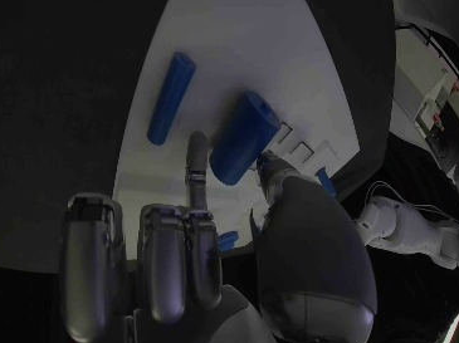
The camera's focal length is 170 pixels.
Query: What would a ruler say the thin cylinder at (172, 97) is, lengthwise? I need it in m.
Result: 0.052 meters.
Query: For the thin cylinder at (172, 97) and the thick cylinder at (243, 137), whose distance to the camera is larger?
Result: The thick cylinder.
